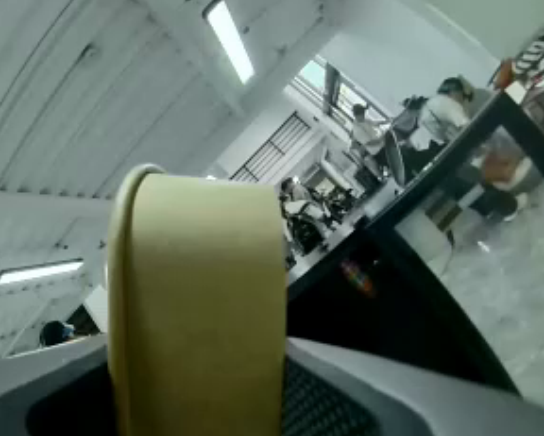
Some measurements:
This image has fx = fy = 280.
ok so the spot at pixel <210, 99> and the spot at pixel <197, 429>, which one is further away from the camera in this shot
Format: JSON
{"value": "spot at pixel <210, 99>"}

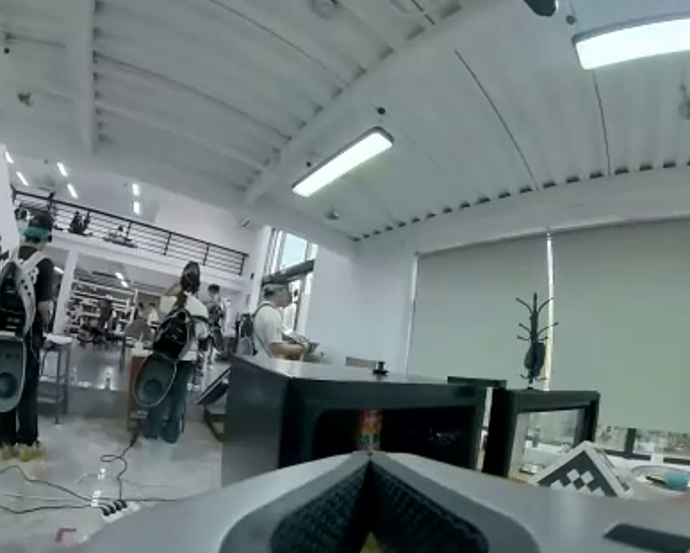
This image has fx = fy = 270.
ok so the spot at pixel <382, 104> and the spot at pixel <498, 298>, which one is further away from the camera in this shot
Format: JSON
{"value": "spot at pixel <498, 298>"}

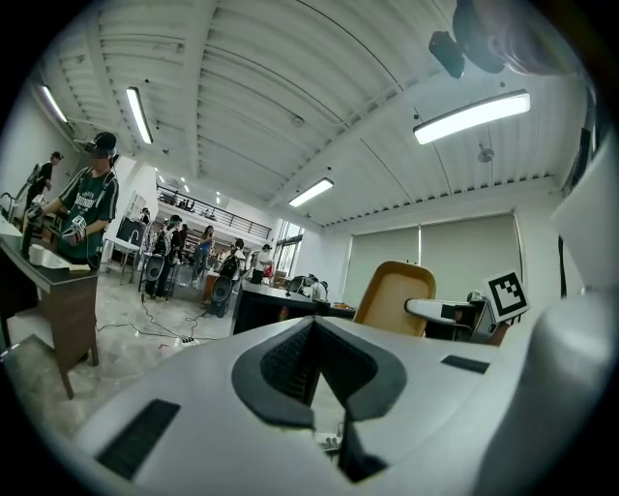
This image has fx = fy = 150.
ok so the spot at pixel <415, 244> and the spot at pixel <235, 207>, which one is further away from the camera in this shot
Format: JSON
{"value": "spot at pixel <235, 207>"}

